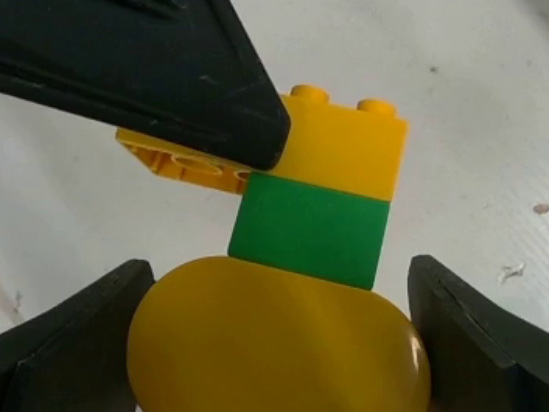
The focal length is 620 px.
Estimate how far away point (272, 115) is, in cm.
12.6
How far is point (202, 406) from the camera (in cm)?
11.9
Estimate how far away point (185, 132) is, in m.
0.12
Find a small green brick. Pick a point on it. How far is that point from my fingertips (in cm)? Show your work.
Where the fingertips would meet: at (281, 272), depth ≈ 14.9 cm
Small green brick: at (302, 227), depth ≈ 12.8 cm
Ahead = object depth - fingertip depth = 12.8 - 14.9 = -2.1 cm
Right of the fingertips ≈ 0.5 cm
Down from the fingertips ≈ -1.2 cm
Distance = sqrt(ahead^2 + right^2 + down^2) = sqrt((-2.1)^2 + 0.5^2 + (-1.2)^2) = 2.5 cm
